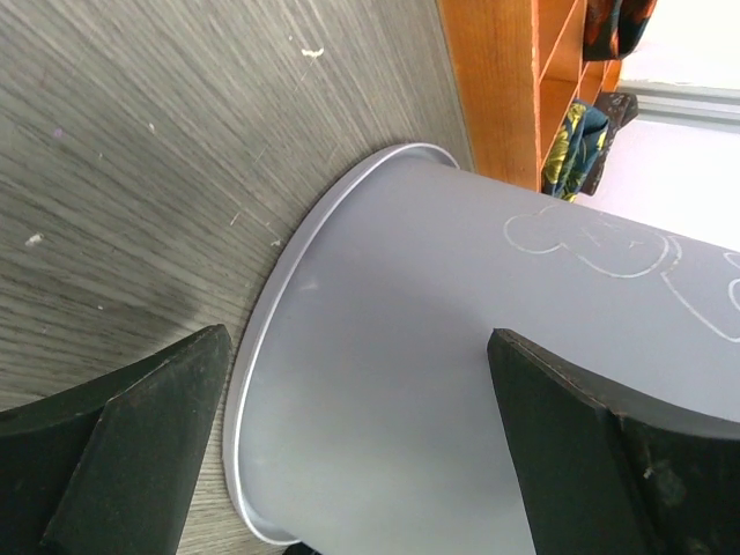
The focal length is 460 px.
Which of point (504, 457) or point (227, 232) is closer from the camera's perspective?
point (504, 457)

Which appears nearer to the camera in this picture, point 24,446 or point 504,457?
point 24,446

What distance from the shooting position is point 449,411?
0.14 meters

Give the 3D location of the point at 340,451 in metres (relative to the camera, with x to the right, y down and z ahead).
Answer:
(-0.008, 0.059, 0.159)

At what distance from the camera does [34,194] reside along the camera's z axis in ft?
0.34

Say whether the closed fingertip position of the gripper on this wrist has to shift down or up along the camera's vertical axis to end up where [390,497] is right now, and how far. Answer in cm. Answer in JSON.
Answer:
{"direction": "down", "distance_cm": 5.4}

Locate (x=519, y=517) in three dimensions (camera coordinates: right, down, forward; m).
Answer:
(0.045, 0.068, 0.131)

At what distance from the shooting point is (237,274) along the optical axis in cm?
16.9

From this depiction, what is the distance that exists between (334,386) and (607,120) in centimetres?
34.0

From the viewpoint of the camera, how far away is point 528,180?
329 mm

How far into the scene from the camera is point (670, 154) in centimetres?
49.1

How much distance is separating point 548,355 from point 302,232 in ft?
0.35

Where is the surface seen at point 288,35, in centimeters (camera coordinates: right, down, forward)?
(-2.6, -8.4, 15.4)

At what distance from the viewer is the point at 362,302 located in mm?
167

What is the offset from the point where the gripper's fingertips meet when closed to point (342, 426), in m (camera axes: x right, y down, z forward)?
(-0.005, 0.032, 0.009)

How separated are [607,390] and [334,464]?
0.10 meters

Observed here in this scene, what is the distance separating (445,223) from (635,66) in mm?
480

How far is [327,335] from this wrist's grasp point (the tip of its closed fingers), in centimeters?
2.2

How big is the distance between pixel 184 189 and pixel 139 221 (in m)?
0.02

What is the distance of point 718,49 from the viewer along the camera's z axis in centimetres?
44.7

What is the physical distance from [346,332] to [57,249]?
9.2 centimetres

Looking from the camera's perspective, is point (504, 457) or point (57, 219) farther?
point (504, 457)

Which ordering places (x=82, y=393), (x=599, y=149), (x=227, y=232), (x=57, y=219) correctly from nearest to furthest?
(x=82, y=393)
(x=57, y=219)
(x=227, y=232)
(x=599, y=149)

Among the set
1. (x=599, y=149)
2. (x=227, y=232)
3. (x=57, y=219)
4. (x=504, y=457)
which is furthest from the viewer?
(x=599, y=149)

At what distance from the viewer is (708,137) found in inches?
19.07

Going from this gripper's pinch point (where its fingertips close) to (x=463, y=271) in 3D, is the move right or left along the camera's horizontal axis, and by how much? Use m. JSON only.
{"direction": "right", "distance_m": 0.037}

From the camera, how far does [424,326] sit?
155 mm
